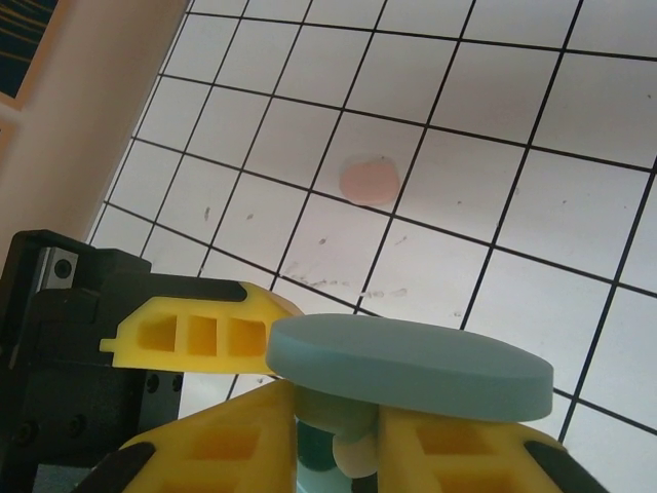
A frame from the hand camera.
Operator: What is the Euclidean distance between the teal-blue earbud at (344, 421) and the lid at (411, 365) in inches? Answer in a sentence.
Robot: As the crow flies, the teal-blue earbud at (344, 421) to the lid at (411, 365) is 0.9 inches.
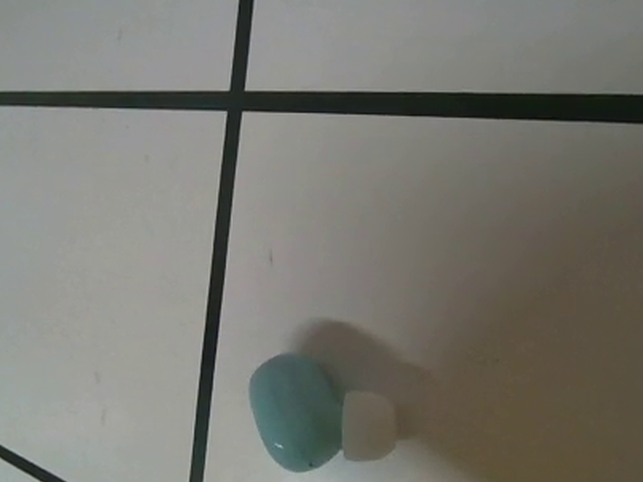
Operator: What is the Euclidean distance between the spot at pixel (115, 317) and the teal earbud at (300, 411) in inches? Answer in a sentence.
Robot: As the crow flies, the spot at pixel (115, 317) to the teal earbud at (300, 411) is 2.5 inches.
